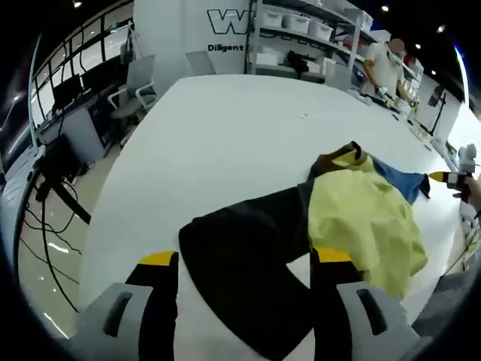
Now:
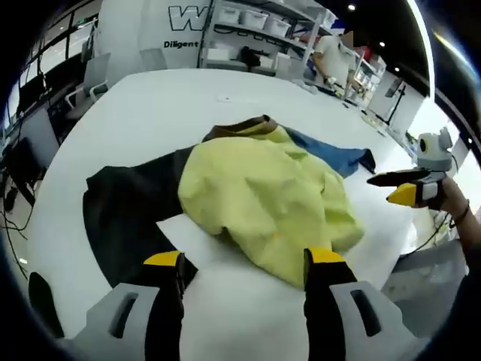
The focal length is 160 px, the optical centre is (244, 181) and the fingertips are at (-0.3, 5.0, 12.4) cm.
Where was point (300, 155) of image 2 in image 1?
[386, 187]
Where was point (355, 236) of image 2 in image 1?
[421, 263]
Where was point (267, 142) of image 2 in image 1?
[359, 173]
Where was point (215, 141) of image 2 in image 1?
[330, 176]
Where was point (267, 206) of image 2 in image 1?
[379, 244]
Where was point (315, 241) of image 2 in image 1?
[403, 272]
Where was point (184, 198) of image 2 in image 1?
[315, 238]
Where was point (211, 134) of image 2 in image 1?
[318, 165]
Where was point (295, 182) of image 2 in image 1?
[397, 221]
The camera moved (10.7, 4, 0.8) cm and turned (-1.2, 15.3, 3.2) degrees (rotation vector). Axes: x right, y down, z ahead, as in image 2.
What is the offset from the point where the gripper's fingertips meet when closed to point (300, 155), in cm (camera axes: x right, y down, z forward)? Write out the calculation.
Same point in image 1: (386, 187)
Lens distortion: too large to triangulate
Estimated depth ≈ 28.3 cm
Right of the camera ≈ 10.5 cm
Down from the camera ≈ -4.8 cm
Offset = (right, down, depth) - fingertips = (10.5, -4.8, 28.3) - (-0.3, 5.0, 12.4) = (10.8, -9.8, 15.9) cm
Between the fingers? no
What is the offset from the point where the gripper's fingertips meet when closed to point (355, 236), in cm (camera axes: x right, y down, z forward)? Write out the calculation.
Same point in image 1: (421, 263)
Lens distortion: too large to triangulate
Estimated depth ≈ 15.2 cm
Right of the camera ≈ 13.7 cm
Down from the camera ≈ 6.8 cm
Offset = (right, down, depth) - fingertips = (13.7, 6.8, 15.2) - (-0.3, 5.0, 12.4) = (14.0, 1.8, 2.8) cm
Between the fingers? no
